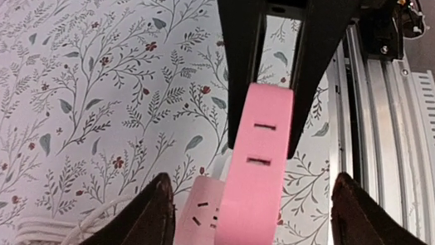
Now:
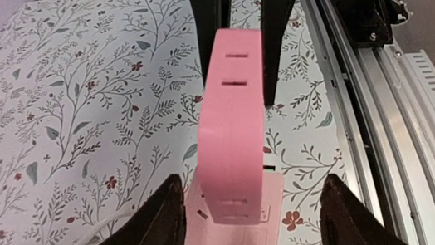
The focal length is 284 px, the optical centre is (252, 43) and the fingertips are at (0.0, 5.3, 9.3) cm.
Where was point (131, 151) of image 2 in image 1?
[139, 134]
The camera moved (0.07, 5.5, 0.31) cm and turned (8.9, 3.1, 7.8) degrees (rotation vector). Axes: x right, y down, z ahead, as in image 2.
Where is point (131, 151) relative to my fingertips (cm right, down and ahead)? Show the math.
Same point in image 1: (139, 134)
Lens distortion: noticeable, but triangulation still works here
Without the rotation = (139, 134) rotated by (-8.9, -3.1, -7.8) degrees = (130, 206)
Disparity in y = 206 - 151 = 55 px
Pixels from centre = 206 - 43 = 163 px
Depth = (focal length · move down - pixels from centre · move ahead) / disparity = (284 · 5.5 - 163 · 0.31) / 55 = (1562 - 50.53) / 55 = 1511.47 / 55 = 27.5 cm
Right of the camera ≈ -13.2 cm
Down from the camera ≈ 11.8 cm
From the fingertips = (right, down, depth) - fingertips = (-13.2, 11.8, 27.5) - (0.0, 5.3, 9.3) = (-13.2, 6.5, 18.2) cm
Would closing now pinch that exact spot? no
